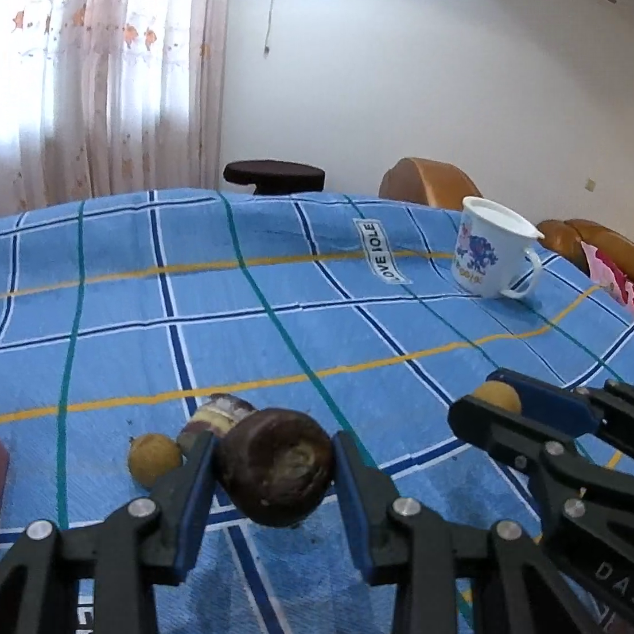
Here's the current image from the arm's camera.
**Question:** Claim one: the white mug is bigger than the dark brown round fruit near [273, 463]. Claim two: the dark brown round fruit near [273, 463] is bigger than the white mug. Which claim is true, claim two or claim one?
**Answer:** claim one

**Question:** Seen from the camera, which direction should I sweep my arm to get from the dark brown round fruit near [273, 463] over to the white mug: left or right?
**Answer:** right

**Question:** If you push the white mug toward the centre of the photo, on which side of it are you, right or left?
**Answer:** right

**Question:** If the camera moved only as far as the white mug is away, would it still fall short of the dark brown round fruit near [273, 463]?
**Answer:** no

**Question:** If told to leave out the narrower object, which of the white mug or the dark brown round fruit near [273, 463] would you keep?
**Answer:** the white mug

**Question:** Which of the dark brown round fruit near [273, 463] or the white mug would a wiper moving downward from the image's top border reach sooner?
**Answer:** the white mug

